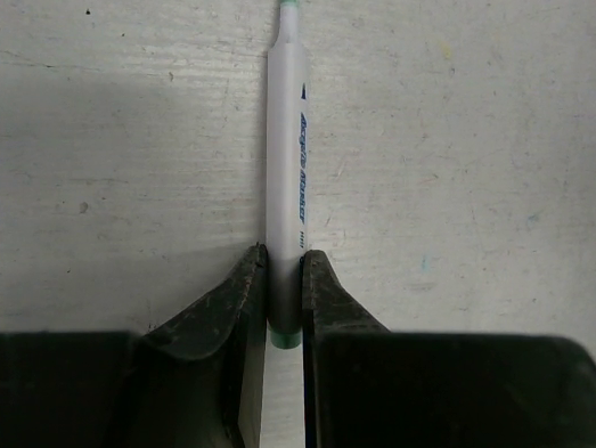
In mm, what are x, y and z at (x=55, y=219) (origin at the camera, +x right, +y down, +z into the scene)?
(-70, -1, 129)

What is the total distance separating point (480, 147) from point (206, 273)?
0.372 ft

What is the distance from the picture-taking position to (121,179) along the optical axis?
132 millimetres

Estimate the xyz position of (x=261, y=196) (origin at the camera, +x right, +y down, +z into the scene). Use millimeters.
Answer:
(-12, -9, 148)

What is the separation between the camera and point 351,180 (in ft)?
0.515

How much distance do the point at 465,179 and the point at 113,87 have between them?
12.9 centimetres

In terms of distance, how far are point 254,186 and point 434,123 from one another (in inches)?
2.80

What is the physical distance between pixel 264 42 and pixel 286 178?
4.3 centimetres

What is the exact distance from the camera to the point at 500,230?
0.606ft

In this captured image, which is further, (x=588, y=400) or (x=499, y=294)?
(x=499, y=294)

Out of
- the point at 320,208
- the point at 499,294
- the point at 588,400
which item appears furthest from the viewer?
the point at 499,294

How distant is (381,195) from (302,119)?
43 mm

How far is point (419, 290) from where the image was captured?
178 millimetres

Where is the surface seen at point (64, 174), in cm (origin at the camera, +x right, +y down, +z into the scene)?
(-6.7, -1.4, 12.7)

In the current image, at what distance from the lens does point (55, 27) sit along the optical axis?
11.8 centimetres

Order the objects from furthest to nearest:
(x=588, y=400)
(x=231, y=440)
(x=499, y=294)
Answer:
1. (x=499, y=294)
2. (x=231, y=440)
3. (x=588, y=400)

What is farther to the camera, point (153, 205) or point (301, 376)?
point (301, 376)

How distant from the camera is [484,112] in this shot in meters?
0.169

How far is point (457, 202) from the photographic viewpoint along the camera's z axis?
0.572 ft

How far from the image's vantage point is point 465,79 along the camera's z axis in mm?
163

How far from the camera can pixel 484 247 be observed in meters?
0.184

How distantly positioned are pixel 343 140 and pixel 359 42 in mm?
33
